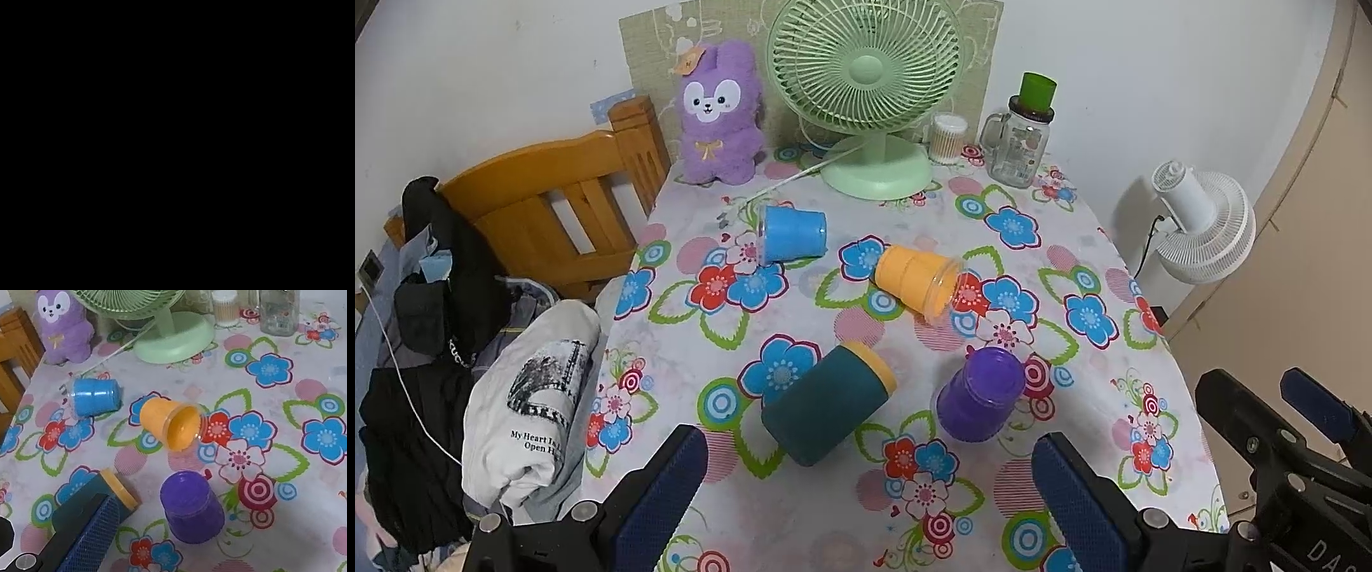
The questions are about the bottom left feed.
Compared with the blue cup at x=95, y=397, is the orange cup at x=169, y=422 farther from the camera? No.
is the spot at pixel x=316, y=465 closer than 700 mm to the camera Yes.
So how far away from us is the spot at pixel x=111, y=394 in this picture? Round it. 0.50 m.
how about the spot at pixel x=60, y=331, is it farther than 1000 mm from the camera No.
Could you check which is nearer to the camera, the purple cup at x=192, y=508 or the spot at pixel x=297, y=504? The purple cup at x=192, y=508.
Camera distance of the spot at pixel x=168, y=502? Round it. 0.31 m.
